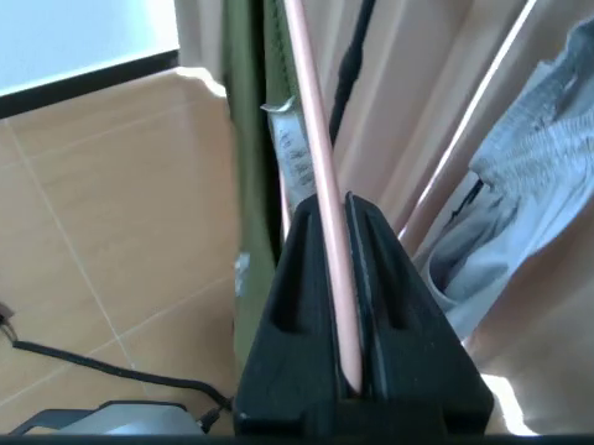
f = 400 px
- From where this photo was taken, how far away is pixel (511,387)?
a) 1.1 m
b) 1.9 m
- a
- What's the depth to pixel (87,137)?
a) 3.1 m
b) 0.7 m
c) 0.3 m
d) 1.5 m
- d
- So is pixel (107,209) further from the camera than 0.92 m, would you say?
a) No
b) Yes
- b
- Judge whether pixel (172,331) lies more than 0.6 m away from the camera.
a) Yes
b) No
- a
